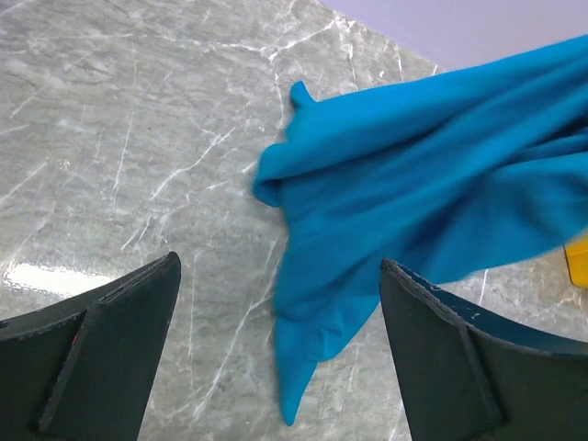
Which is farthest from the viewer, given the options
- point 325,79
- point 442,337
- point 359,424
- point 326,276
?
point 325,79

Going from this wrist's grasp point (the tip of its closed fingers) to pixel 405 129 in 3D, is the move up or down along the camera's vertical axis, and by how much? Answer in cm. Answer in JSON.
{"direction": "up", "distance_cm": 9.2}

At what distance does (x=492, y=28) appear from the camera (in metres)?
0.579

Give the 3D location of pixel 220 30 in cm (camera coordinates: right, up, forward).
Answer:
(-9.2, 24.4, 45.4)

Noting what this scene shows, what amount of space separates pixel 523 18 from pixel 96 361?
72.1cm

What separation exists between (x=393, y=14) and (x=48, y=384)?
2.152 ft

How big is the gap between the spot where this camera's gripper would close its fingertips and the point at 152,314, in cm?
5.2

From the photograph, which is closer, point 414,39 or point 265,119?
point 265,119

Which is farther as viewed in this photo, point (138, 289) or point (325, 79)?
point (325, 79)

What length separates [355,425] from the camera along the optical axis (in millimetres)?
365

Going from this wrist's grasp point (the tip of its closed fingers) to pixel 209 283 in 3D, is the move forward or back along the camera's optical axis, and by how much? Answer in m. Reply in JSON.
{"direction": "forward", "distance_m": 0.198}

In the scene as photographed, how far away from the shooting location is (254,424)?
0.325 metres

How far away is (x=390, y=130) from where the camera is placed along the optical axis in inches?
11.33

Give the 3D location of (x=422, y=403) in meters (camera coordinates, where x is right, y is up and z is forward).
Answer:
(0.036, -0.051, 0.100)

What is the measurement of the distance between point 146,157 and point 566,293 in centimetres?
67.4

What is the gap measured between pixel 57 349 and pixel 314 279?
277 mm

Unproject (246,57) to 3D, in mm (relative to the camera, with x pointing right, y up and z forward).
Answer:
(-59, 212, 459)

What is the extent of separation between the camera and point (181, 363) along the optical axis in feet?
1.034

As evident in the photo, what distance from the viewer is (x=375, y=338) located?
40.8 centimetres

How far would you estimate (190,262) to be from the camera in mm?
347

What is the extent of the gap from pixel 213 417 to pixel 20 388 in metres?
0.287

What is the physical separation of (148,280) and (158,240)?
9.29 inches

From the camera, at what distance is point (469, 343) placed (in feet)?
0.243

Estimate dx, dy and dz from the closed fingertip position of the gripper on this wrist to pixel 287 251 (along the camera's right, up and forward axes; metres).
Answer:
(0.000, -0.012, 0.231)

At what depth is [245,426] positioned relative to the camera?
321 mm

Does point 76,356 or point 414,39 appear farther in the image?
point 414,39

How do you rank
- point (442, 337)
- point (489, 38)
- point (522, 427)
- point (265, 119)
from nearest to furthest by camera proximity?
point (522, 427)
point (442, 337)
point (265, 119)
point (489, 38)
